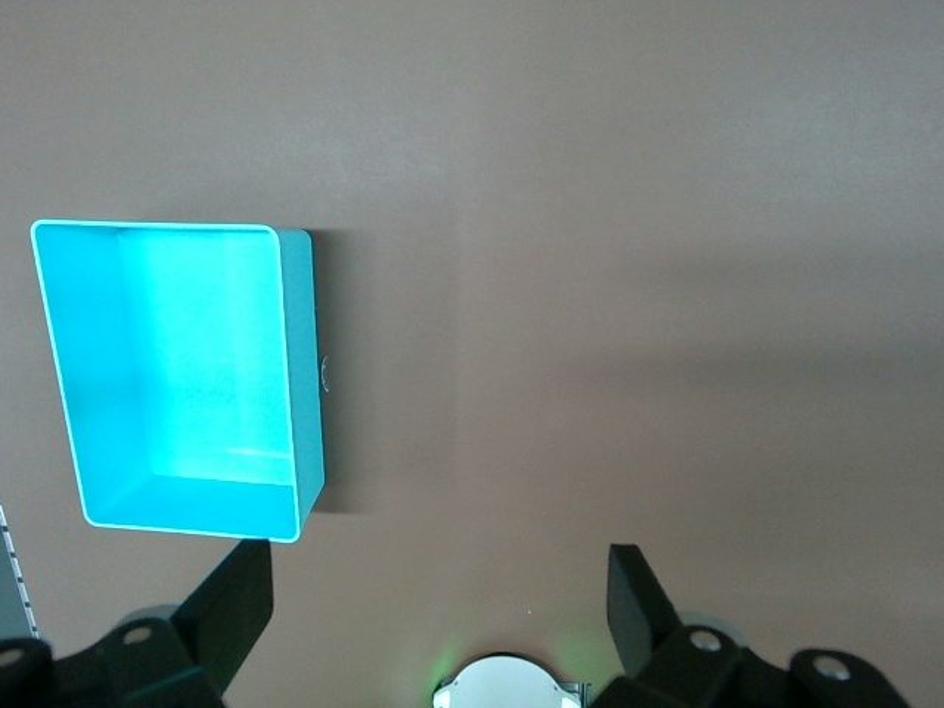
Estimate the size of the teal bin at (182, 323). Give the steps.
Actual size ≈ 33.1 cm
Edge pixels: (172, 224), (186, 532)
Size in the image = √((186 - 172)² + (532 - 224)²) = 308 px
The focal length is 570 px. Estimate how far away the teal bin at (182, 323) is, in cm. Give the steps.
Depth = focal length · actual size / size in the image = 570 · 33.1 / 308 = 61.3 cm
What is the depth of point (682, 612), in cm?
68.1
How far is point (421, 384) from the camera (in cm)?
63.6
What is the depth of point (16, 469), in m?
0.715
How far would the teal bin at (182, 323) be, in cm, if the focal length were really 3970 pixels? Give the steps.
Depth = focal length · actual size / size in the image = 3970 · 33.1 / 308 = 426.6 cm
